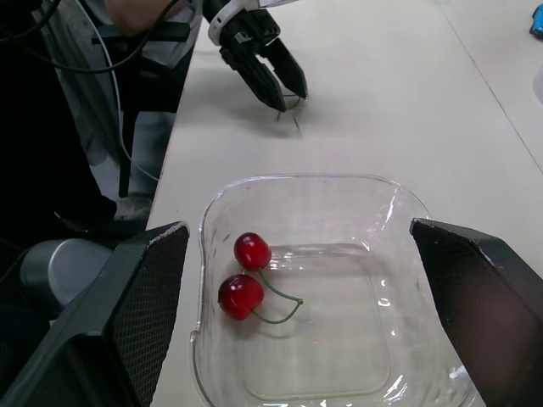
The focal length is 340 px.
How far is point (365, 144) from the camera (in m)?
0.353
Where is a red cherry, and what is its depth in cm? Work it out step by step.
Pixel: (240, 292)
Edges: (223, 310), (254, 279)
Size in pixels = sqrt((254 - 223)**2 + (310 - 279)**2) = 44 px
Physical size ~ 3.1 cm
Distance from the camera = focal length * physical size / size in pixels = 340 * 3.1 / 44 = 24.0 cm
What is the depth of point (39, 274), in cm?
35.7
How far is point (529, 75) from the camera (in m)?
0.432
